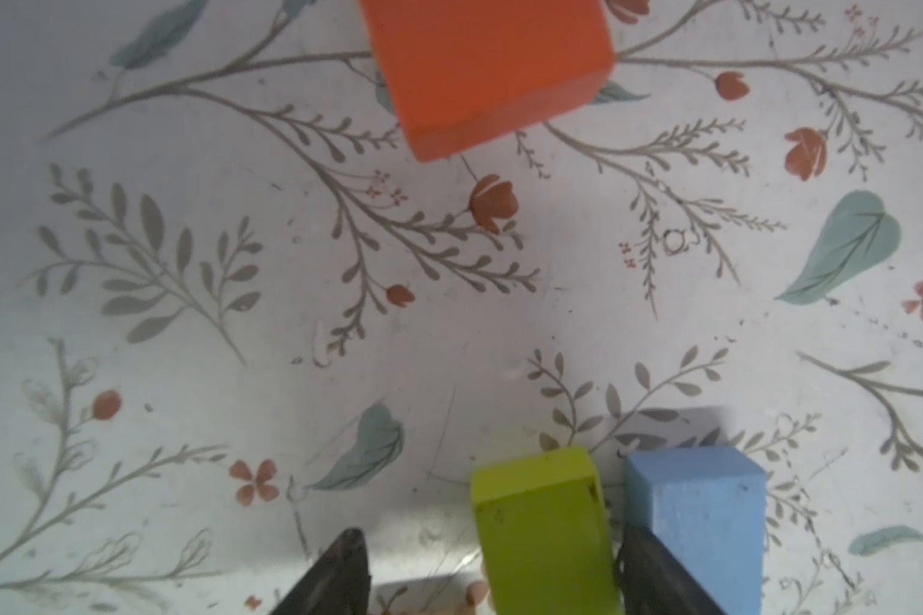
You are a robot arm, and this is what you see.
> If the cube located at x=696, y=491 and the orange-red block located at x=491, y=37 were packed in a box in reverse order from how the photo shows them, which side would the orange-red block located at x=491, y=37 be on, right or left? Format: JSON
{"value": "right"}
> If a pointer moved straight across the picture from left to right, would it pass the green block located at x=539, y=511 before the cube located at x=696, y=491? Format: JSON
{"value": "yes"}
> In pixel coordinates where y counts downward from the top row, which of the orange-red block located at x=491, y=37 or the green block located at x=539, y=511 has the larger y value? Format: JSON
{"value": "the green block"}
